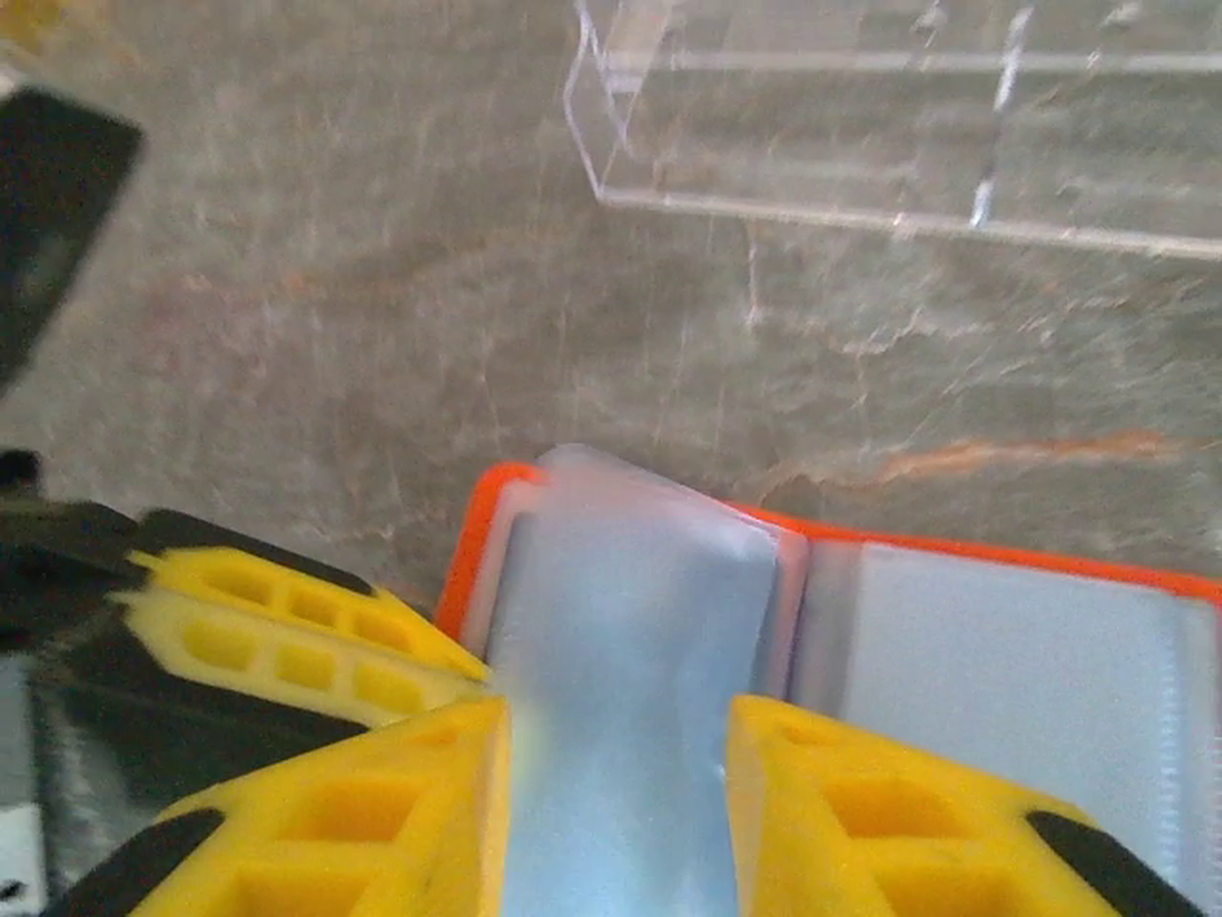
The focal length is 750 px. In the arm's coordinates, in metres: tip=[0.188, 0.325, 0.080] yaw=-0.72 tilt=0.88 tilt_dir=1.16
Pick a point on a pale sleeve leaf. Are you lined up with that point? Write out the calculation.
Pale sleeve leaf: pixel (631, 631)
Going straight down, the gripper lands at: (718, 735)
Error right in the image ≈ -0.015 m
Error up in the image ≈ 0.019 m
Image right, in the arm's axes = (cos(yaw), sin(yaw)) = (cos(-0.72), sin(-0.72)) = (0.752, -0.659)
Image up, in the arm's axes = (-sin(yaw), cos(yaw)) = (0.659, 0.752)
Move = error right · image right + error up · image up = -0.015 · (0.752, -0.659) + 0.019 · (0.659, 0.752) = (0.001, 0.024) m
New position = tip + move = (0.188, 0.325) + (0.001, 0.024) = (0.189, 0.349) m
Length of the move = √(0.001² + 0.024²) = 0.024 m
Lined up (within 0.02 m)? 0.024 ≥ 0.02, so no
